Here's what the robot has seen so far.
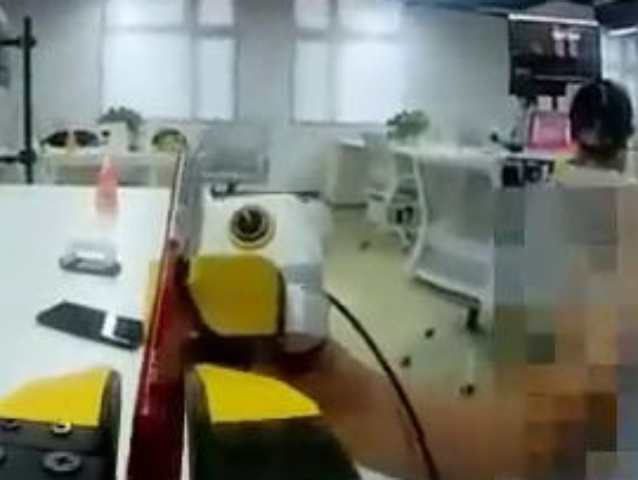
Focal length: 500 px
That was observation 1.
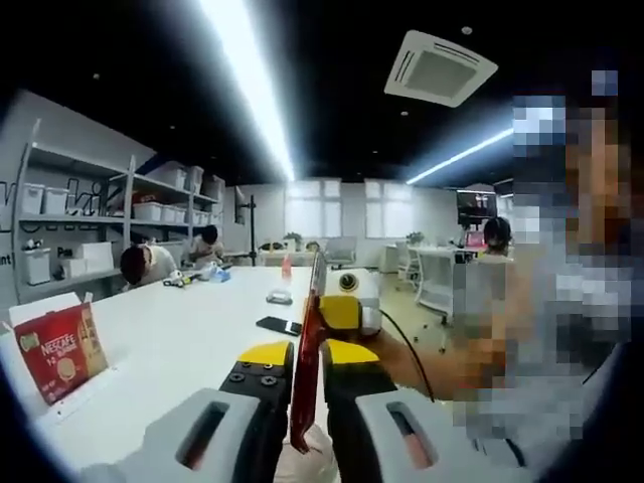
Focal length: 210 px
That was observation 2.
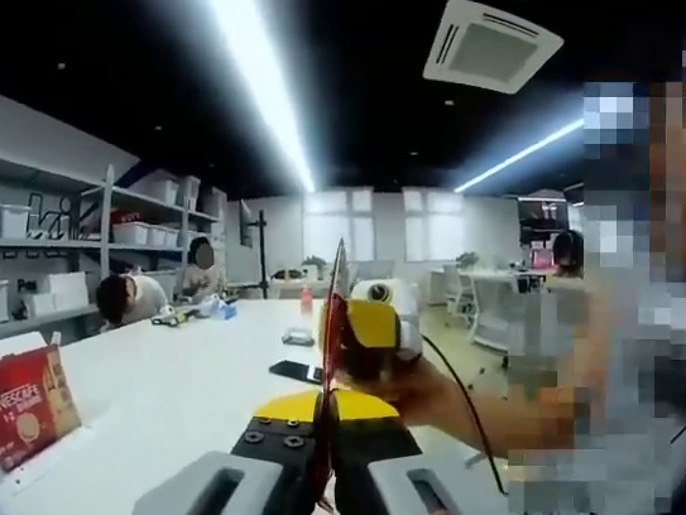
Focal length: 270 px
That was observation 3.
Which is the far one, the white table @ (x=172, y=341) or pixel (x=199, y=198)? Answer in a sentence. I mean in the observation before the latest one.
Pixel (x=199, y=198) is more distant.

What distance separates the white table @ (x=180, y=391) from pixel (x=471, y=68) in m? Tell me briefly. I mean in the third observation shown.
approx 2.49 m

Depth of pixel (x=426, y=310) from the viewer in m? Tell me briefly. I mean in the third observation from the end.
2.71 m, roughly.

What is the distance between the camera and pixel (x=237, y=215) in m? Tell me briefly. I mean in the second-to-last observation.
Roughly 1.99 m from the viewpoint.

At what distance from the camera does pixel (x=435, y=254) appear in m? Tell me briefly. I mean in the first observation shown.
2.06 m.

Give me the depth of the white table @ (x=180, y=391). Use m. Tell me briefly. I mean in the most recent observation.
0.47 m or so.

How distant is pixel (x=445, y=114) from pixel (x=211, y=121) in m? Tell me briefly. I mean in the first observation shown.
About 2.80 m.

